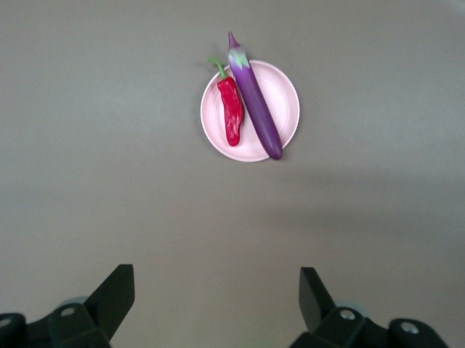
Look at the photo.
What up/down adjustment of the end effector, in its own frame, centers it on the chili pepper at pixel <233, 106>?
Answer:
Up: 16.5 cm
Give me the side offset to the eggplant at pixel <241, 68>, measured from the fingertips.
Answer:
Right: 2.2 cm
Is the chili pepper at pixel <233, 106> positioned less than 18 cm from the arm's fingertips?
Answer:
No
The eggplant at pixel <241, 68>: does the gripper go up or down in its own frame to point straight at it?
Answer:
Up
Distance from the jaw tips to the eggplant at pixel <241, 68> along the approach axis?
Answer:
37.7 cm
